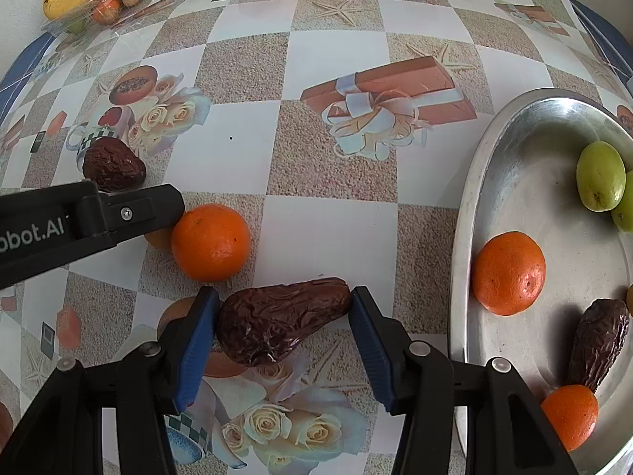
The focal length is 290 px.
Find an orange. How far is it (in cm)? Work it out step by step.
Location: (210, 242)
Endpoints: (176, 261), (246, 225)
Size in pixels = √((246 - 176)² + (261 - 225)²) = 79 px
True size ≈ 3.4 cm
Depth = focal length × true size / size in pixels = 290 × 3.4 / 79 = 12.5 cm
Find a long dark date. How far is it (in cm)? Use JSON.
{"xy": [277, 326], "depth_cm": 9.9}
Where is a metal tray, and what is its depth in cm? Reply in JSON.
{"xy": [467, 195], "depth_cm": 9.5}
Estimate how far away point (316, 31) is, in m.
0.17
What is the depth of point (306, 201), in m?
0.14
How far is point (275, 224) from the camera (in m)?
0.14
